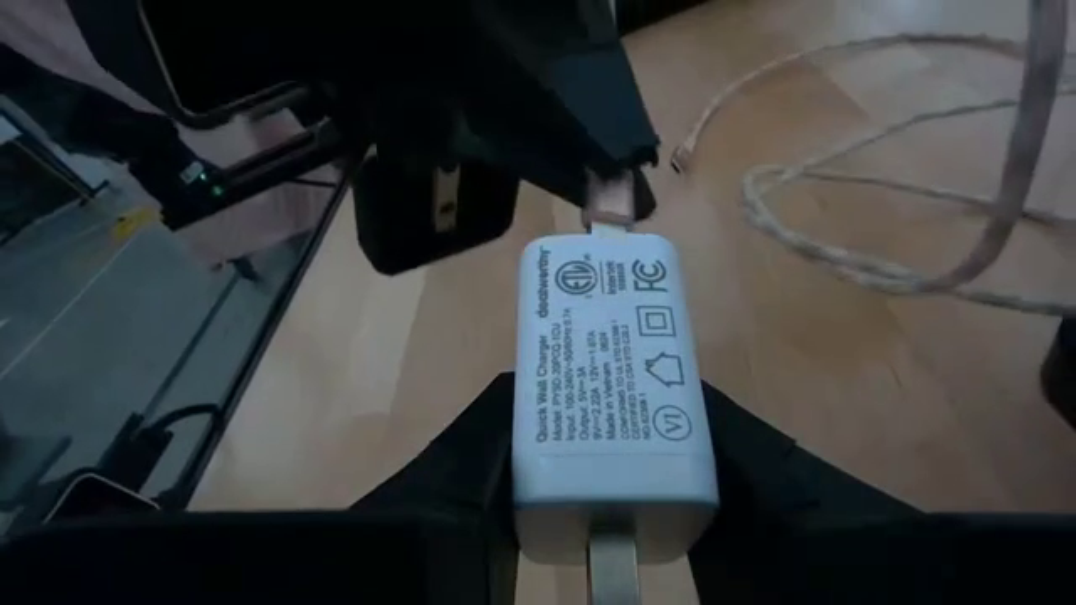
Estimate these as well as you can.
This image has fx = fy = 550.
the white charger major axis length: 4.5 cm
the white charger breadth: 2.5 cm
